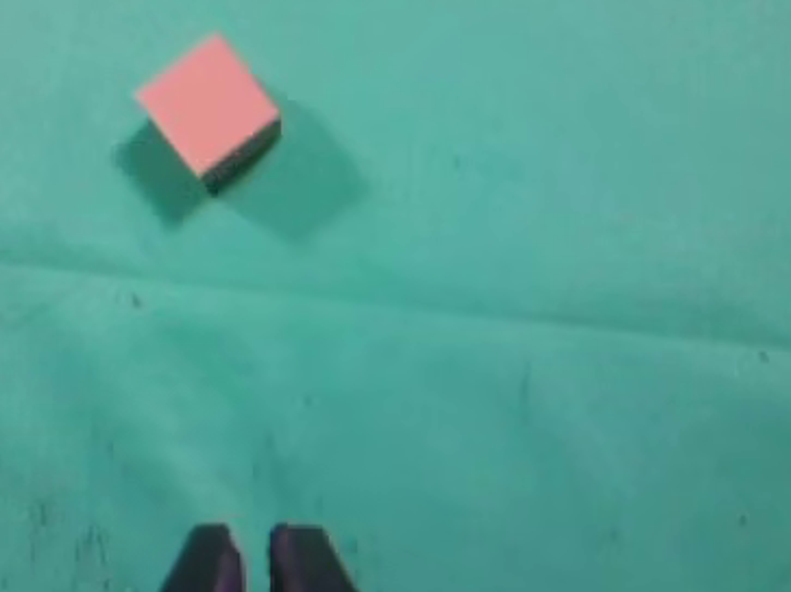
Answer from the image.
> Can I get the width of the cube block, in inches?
1.2 inches.
